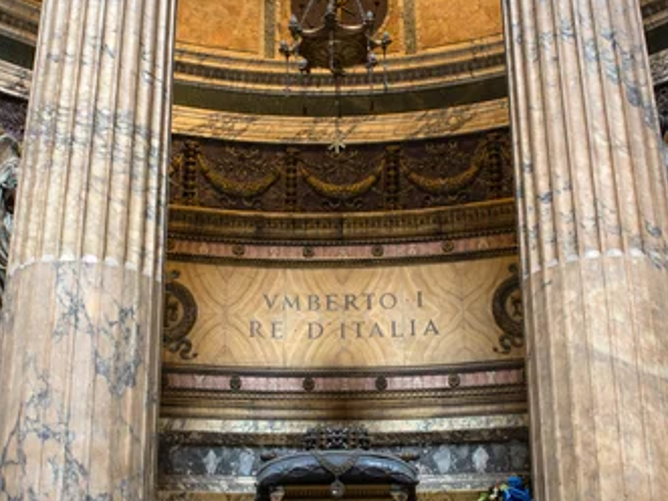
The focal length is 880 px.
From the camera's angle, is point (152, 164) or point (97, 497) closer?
point (97, 497)

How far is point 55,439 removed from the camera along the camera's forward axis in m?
4.61

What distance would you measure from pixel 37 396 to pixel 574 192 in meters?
3.20

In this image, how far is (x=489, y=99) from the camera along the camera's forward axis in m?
11.1

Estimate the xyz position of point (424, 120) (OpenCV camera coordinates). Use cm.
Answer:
(114, -163, 1128)

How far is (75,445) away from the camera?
4.62m

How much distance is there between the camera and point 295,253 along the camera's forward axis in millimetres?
10883

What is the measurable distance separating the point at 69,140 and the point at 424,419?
6.05 meters

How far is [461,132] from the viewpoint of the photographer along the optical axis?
11.0m

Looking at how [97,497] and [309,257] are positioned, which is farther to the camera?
[309,257]

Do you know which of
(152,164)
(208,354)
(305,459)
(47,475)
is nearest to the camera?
(47,475)

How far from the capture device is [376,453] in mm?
6861

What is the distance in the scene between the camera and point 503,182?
34.9ft

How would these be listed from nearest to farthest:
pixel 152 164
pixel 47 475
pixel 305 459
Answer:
pixel 47 475
pixel 152 164
pixel 305 459

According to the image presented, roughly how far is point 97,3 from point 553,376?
3.64m

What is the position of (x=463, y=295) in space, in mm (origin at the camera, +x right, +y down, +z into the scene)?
(1544, 549, 10578)

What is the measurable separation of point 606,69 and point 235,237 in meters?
6.21

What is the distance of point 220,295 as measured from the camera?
1059 centimetres

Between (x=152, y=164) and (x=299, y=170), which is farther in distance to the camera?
(x=299, y=170)

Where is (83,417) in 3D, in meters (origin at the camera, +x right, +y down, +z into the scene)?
(-1.35, 0.90, 4.68)

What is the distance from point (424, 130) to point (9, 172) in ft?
16.6

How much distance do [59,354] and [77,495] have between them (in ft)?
2.55

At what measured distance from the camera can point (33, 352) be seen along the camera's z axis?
189 inches
